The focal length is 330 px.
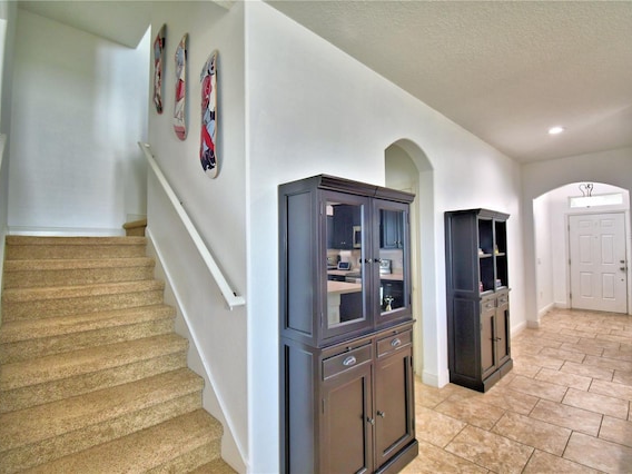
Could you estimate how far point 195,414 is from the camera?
213 centimetres

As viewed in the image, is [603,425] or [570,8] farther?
[603,425]

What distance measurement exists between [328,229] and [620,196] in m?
7.55

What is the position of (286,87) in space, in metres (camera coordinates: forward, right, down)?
(2.06, -0.19, -0.94)

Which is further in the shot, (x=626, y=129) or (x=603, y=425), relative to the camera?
(x=626, y=129)

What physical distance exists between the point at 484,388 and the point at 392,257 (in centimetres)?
203

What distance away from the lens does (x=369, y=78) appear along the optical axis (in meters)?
2.67

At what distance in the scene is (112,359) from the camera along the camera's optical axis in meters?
2.09

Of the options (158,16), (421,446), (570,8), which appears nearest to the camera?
(570,8)

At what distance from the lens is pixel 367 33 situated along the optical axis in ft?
7.35

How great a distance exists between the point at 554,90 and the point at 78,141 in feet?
16.6

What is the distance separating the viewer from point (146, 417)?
6.42 feet

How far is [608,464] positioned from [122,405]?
3132mm

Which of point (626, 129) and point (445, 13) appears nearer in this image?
point (445, 13)

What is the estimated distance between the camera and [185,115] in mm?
2509

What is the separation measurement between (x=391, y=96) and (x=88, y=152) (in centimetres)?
348

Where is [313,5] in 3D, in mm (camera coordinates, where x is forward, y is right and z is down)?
(1971, -17, -1397)

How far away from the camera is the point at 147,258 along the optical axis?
9.92ft

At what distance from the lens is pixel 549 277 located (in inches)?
277

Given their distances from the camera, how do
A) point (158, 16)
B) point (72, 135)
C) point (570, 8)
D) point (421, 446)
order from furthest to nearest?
point (72, 135) > point (158, 16) > point (421, 446) > point (570, 8)

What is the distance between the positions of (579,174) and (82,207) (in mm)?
7046

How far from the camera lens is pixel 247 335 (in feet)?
5.98

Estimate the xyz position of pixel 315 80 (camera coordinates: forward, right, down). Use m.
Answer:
(2.24, 0.00, -1.07)
